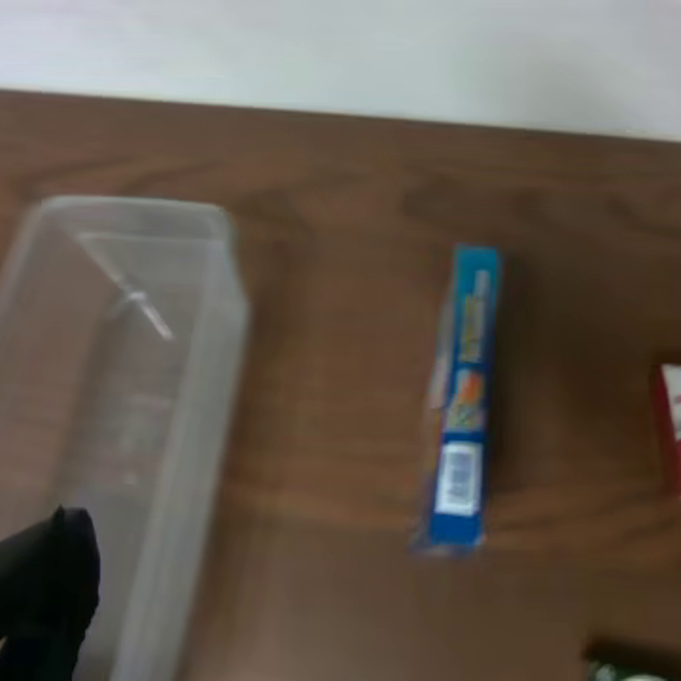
fingertip plane to the blue box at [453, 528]: 16.6 cm.
Euclidean distance to the container at [91, 405] from fingertips: 40.9 cm.
the blue box lateral offset from jaws: 2.6 cm to the right.
